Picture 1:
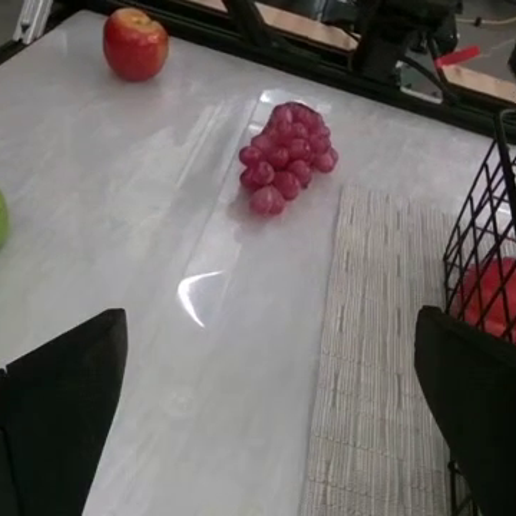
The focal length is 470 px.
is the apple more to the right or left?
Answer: left
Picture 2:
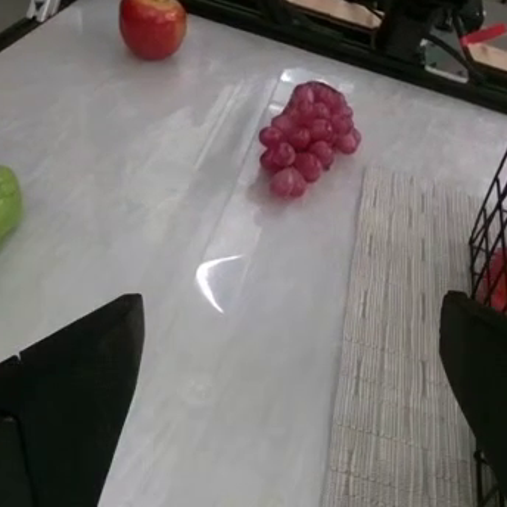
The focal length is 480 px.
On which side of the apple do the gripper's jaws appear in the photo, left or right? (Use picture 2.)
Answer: right
